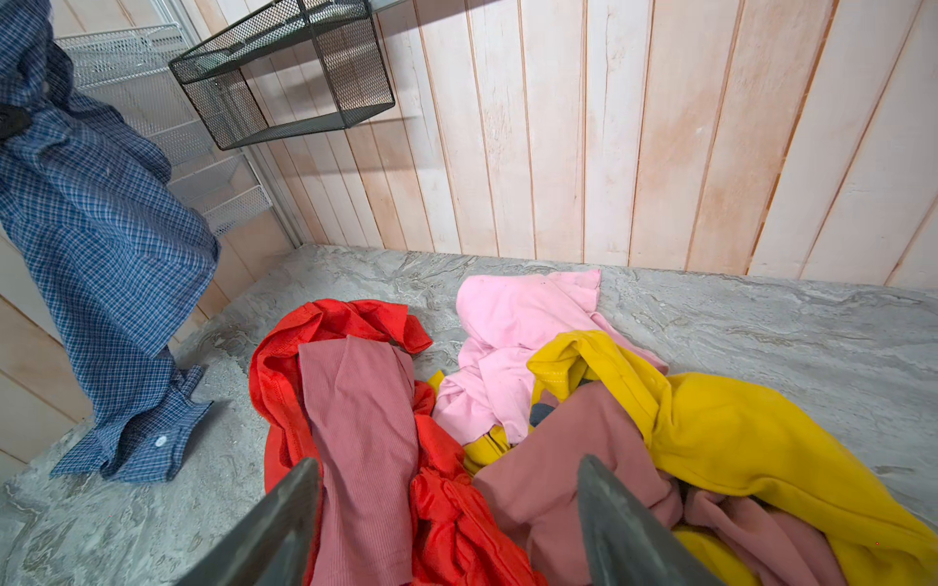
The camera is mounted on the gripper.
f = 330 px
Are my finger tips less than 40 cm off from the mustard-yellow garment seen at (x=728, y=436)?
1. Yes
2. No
1

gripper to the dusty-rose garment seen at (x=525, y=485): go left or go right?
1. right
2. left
1

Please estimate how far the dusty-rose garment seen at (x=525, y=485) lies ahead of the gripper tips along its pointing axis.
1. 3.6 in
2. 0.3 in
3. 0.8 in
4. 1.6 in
1

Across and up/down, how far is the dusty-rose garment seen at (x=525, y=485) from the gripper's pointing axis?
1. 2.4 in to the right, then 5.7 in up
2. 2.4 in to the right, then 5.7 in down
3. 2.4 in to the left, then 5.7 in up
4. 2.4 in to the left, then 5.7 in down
2

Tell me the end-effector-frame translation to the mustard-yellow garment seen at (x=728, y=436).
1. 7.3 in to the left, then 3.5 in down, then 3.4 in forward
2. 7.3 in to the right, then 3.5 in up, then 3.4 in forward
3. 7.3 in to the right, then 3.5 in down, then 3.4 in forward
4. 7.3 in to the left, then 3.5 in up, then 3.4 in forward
3

